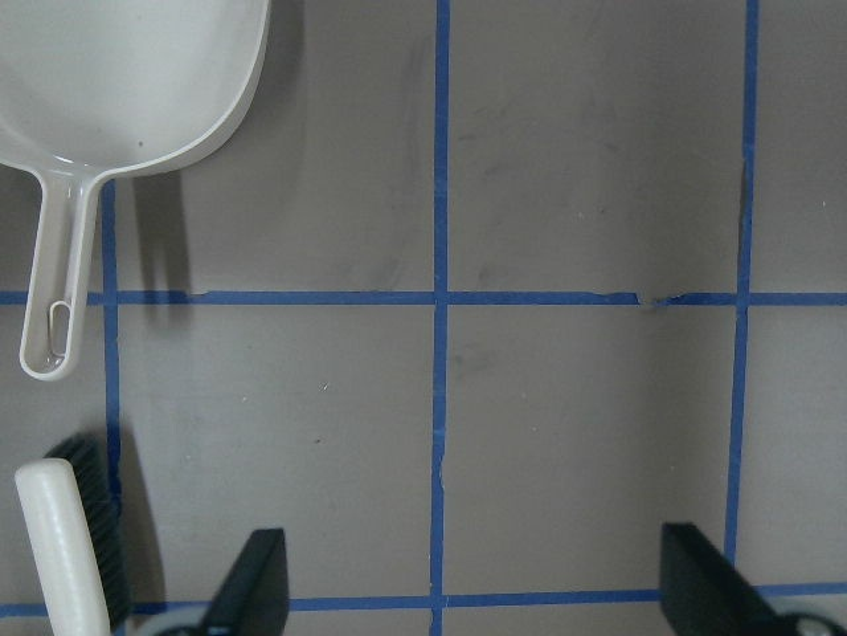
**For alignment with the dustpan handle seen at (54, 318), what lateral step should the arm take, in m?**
left by 0.244 m

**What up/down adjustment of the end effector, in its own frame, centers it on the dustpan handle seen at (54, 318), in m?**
up by 0.037 m

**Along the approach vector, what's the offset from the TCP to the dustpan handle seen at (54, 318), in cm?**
22.4 cm

